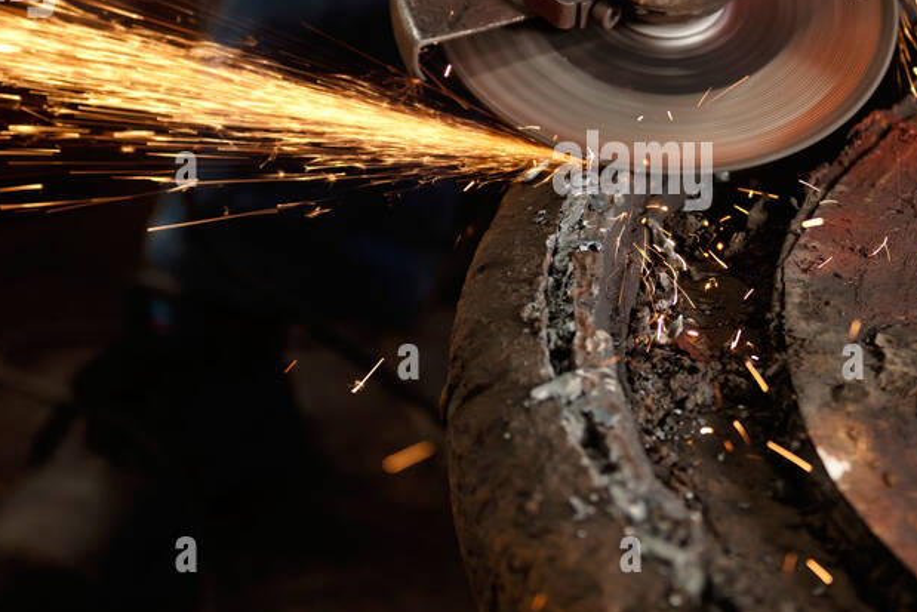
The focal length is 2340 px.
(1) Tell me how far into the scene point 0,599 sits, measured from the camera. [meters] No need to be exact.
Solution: 1.55 m
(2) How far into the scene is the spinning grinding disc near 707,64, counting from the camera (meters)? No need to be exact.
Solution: 1.15 m
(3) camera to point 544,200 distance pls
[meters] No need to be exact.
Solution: 1.05 m
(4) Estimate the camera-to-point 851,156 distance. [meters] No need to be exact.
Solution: 1.11 m
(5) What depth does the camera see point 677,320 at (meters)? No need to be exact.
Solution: 1.06 m
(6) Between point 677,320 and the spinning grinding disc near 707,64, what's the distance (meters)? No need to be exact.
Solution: 0.15 m
